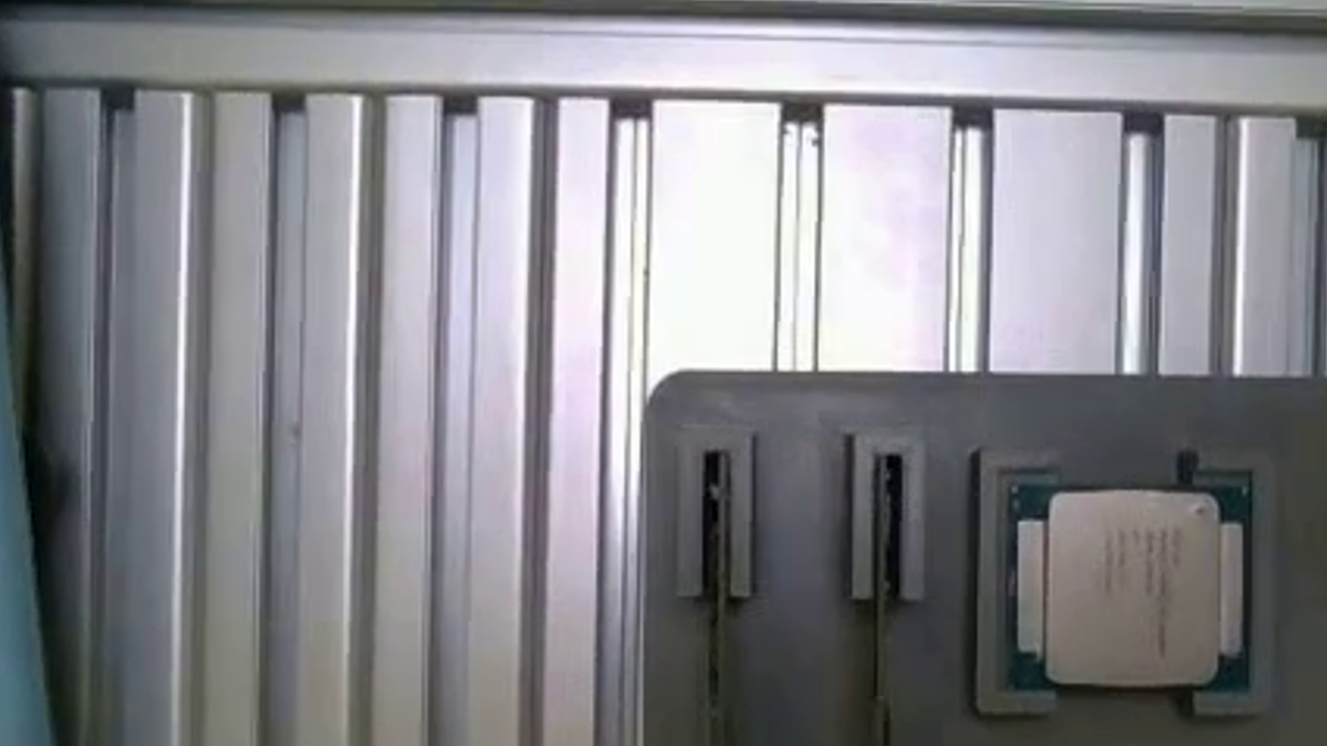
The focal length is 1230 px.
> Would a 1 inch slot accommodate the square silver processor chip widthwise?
Nope.
